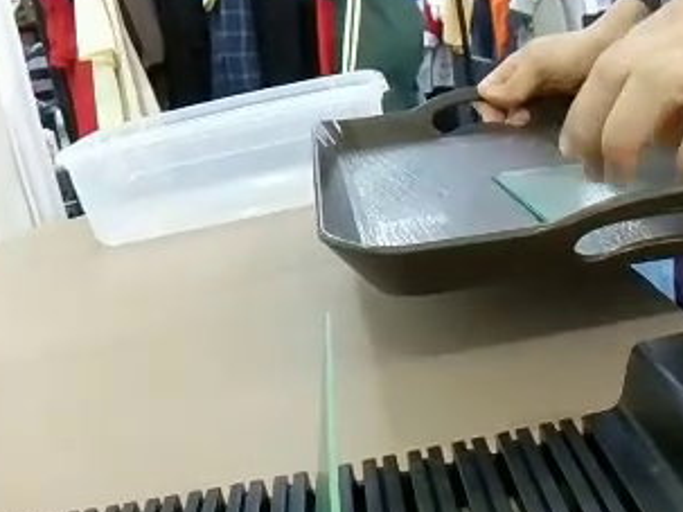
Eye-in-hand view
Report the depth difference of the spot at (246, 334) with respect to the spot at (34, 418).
About 6.2 centimetres further away.

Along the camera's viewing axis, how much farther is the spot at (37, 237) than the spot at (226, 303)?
Estimated 40.5 centimetres.

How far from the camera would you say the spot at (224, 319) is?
About 50.6 centimetres.

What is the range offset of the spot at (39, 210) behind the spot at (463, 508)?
193.7 centimetres, approximately.

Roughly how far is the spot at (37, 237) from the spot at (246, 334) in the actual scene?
Straight line: 57.0 centimetres.

